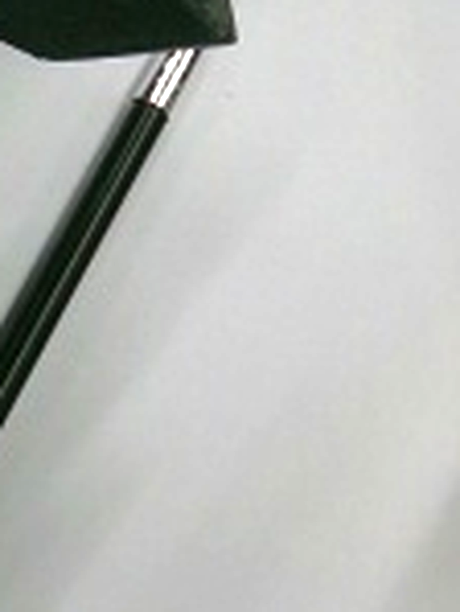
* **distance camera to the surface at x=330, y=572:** 15.4 cm.
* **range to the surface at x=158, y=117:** 13.9 cm.
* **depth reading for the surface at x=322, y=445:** 15.4 cm.
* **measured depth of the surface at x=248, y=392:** 14.7 cm.
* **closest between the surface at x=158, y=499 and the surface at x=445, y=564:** The surface at x=158, y=499.
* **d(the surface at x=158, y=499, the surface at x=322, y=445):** 3.1 cm.
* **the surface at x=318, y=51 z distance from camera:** 15.4 cm.
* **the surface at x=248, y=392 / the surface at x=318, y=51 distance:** 6.0 cm.
